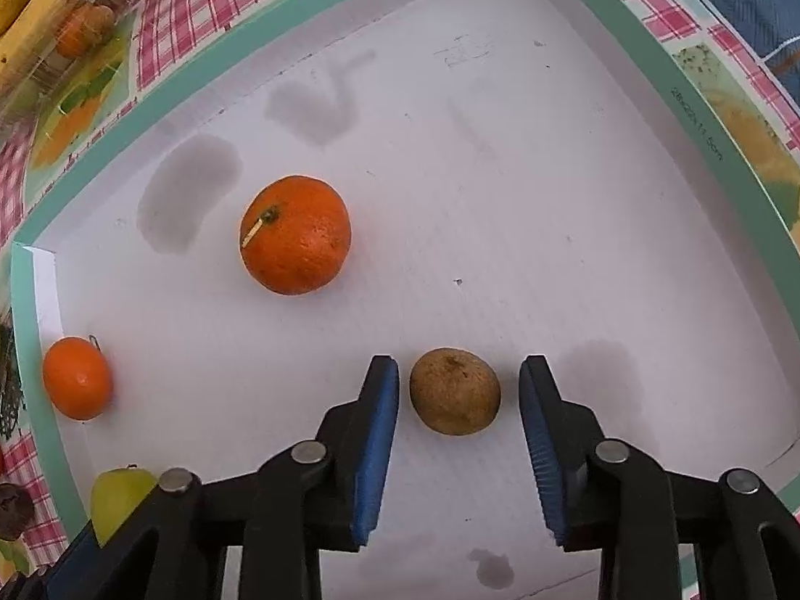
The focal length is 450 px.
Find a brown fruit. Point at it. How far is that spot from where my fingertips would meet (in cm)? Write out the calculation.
Where the fingertips would meet: pixel (458, 377), depth ≈ 12.9 cm
Brown fruit: pixel (455, 389), depth ≈ 10.6 cm
Forward = object depth - fingertip depth = 10.6 - 12.9 = -2.3 cm
Right of the fingertips ≈ -0.1 cm
Down from the fingertips ≈ -0.3 cm
Total distance = √(forward² + right² + down²) = √((-2.3)² + (-0.1)² + (-0.3)²) = 2.3 cm
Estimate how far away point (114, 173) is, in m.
0.151
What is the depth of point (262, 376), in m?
0.131
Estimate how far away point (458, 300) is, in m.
0.128
